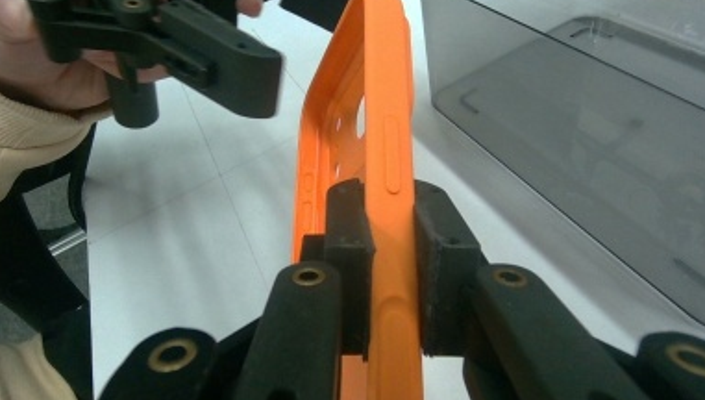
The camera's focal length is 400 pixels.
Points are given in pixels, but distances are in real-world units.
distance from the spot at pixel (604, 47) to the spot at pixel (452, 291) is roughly 31.4cm
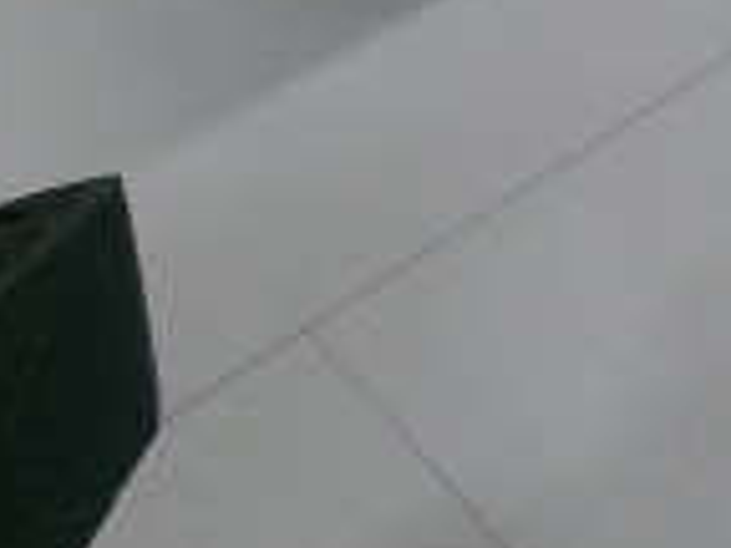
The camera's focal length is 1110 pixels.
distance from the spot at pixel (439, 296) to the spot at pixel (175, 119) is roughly 5.5cm
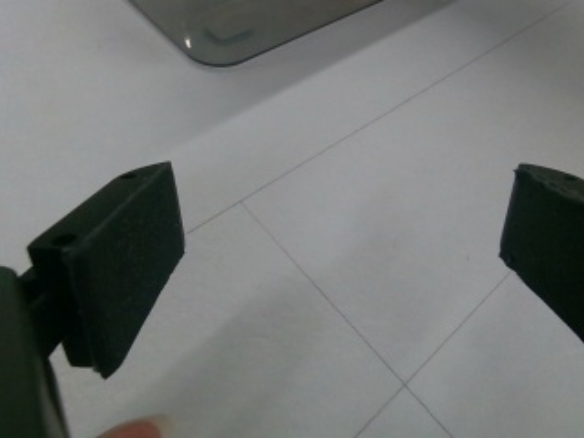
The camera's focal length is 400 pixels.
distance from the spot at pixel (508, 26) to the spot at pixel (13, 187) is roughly 28.9cm
